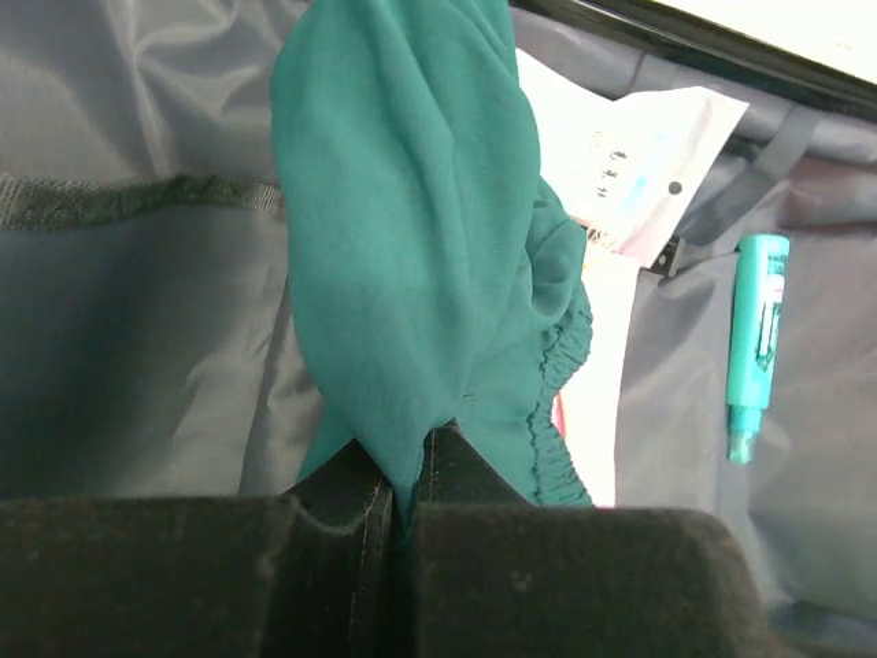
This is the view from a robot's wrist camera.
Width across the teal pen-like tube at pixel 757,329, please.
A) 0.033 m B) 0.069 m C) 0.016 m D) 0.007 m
A) 0.033 m
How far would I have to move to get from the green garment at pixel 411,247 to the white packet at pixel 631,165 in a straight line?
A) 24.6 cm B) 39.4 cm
A) 24.6 cm
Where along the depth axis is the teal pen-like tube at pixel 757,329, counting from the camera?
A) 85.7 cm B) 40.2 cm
B) 40.2 cm
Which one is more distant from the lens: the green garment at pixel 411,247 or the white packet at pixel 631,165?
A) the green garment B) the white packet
B) the white packet
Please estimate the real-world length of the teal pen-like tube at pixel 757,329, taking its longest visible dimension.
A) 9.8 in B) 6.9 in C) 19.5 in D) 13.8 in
B) 6.9 in
